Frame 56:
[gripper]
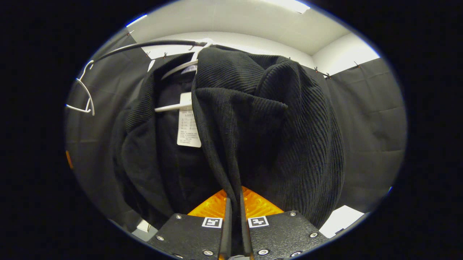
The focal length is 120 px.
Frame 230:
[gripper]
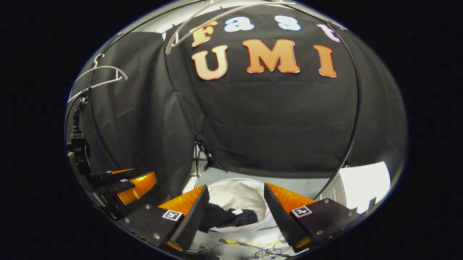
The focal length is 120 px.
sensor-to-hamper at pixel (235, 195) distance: 67.1 cm
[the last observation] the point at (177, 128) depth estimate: 106.2 cm
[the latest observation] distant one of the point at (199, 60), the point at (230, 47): The point at (199, 60)
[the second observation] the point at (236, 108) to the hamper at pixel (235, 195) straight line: 75.1 cm
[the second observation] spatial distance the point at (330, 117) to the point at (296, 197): 91.1 cm
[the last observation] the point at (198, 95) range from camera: 101.6 cm
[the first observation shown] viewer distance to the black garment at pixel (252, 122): 11.8 cm
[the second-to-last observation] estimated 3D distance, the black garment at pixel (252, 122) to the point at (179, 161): 14.5 cm
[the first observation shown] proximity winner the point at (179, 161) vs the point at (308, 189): The point at (308, 189)
